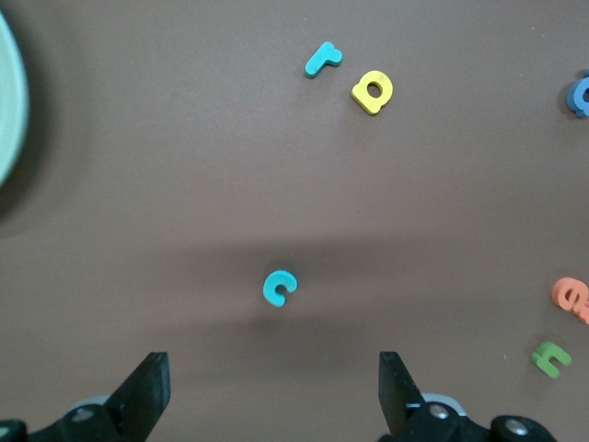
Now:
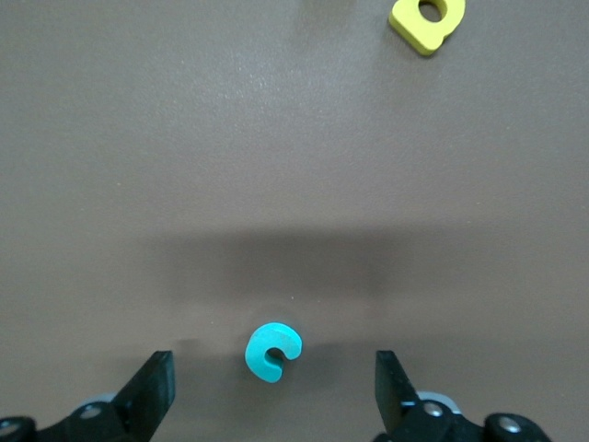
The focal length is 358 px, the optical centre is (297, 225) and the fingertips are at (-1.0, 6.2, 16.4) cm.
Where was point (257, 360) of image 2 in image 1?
[270, 292]
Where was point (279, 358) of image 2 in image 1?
[283, 292]
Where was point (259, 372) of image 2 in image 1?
[271, 299]
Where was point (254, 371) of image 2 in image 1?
[268, 299]
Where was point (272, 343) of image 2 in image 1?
[279, 281]
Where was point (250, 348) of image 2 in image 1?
[266, 285]
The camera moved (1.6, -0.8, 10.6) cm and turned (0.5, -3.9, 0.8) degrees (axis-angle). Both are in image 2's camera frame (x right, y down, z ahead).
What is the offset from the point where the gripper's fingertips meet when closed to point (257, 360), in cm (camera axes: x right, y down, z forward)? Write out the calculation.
Match in image 1: (270, 292)
Lens distortion: small
Without the rotation = (270, 292) rotated by (-0.5, 3.9, -0.8) degrees = (295, 295)
Shift in y = 295 - 360 = -65 px
Pixels from centre = 295 - 225 = 70 px
Depth = (focal length · move down - pixels from centre · move ahead) / shift = (358 · (-0.8) - 70 · 10.6) / (-65) = (-286.4 - 742) / (-65) = -1028.4 / (-65) = 15.8 cm
Right of the camera = (x - centre x) · depth / focal length = (257 - 297) · 15.8 / 358 = -1.8 cm
Down from the camera = (y - centre y) · depth / focal length = (360 - 225) · 15.8 / 358 = 6.0 cm
From the fingertips = (right, down, depth) - fingertips = (-1.8, 6.0, 15.8) - (-1.0, 6.2, 16.4) = (-0.8, -0.2, -0.6) cm
Between the fingers? yes
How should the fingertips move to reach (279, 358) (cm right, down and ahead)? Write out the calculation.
Match in image 1: (283, 292)
Lens distortion: small
Without the rotation = (283, 292) rotated by (-0.5, 3.9, -0.8) degrees = (308, 295)
Shift in y = 295 - 358 = -63 px
Pixels from centre = 295 - 225 = 70 px
Depth = (focal length · move down - pixels from centre · move ahead) / shift = (358 · (-0.8) - 70 · 10.6) / (-63) = (-286.4 - 742) / (-63) = -1028.4 / (-63) = 16.3 cm
Right of the camera = (x - centre x) · depth / focal length = (279 - 297) · 16.3 / 358 = -0.8 cm
Down from the camera = (y - centre y) · depth / focal length = (358 - 225) · 16.3 / 358 = 6.1 cm
From the fingertips = (right, down, depth) - fingertips = (-0.8, 6.1, 16.3) - (-1.0, 6.2, 16.4) = (0.2, -0.1, -0.1) cm
Between the fingers? yes
